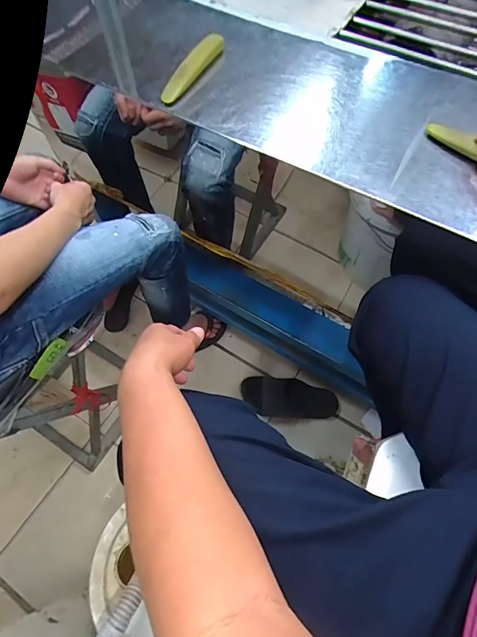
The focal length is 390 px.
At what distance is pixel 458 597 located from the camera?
331 mm

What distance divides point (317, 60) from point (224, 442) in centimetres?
63.2

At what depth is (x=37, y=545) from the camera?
3.244 ft

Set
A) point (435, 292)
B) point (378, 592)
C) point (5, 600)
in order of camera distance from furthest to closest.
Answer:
1. point (5, 600)
2. point (435, 292)
3. point (378, 592)

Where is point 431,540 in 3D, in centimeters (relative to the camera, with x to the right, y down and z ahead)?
(17.3, 19.8, 35.3)

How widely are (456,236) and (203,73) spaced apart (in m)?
0.469

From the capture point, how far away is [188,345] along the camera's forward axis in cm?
45.0

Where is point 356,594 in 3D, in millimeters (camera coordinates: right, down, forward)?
(97, 227, 324)

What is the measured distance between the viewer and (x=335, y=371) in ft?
3.363

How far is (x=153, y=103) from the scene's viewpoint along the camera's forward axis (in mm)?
613

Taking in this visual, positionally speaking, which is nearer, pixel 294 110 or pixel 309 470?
pixel 309 470

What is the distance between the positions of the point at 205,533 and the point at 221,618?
4.6 cm

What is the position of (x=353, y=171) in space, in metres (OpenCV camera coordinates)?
(0.155, -0.198, 0.532)

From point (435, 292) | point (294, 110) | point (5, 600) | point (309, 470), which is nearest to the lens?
point (309, 470)

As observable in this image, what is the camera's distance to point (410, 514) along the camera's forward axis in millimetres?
370

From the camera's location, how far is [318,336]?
39.07 inches

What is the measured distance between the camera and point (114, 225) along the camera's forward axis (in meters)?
0.664

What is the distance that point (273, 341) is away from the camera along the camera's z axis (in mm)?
1091

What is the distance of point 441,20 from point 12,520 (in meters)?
1.517

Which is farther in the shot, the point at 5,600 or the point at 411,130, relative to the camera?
the point at 5,600

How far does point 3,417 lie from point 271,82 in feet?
2.207

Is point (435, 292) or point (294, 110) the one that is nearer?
point (435, 292)

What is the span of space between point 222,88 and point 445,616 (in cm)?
70.4
